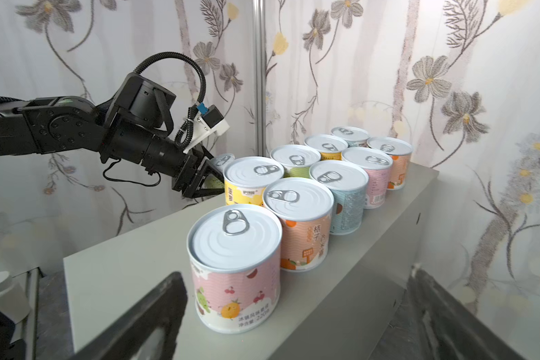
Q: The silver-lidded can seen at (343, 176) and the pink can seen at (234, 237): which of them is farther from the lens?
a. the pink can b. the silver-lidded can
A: b
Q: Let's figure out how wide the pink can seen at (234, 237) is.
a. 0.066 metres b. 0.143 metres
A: a
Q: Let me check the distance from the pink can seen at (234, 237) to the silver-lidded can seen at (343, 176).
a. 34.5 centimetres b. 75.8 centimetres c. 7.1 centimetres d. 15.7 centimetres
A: d
